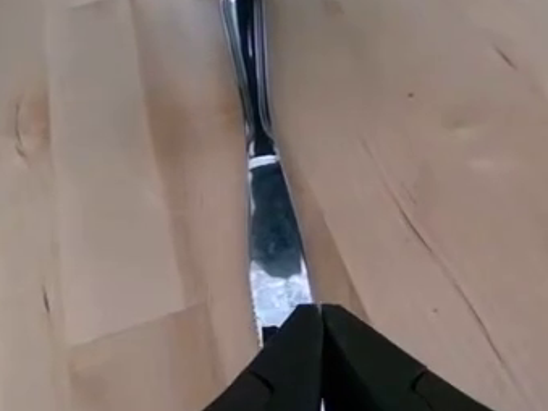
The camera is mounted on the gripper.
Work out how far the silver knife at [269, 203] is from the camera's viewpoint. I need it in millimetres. 176
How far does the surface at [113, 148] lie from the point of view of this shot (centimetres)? 20.6
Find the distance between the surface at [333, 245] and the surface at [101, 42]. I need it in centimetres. 15.2
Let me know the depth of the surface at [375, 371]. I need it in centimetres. 7.2
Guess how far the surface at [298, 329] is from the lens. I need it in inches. 3.5
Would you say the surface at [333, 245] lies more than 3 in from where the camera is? Yes.
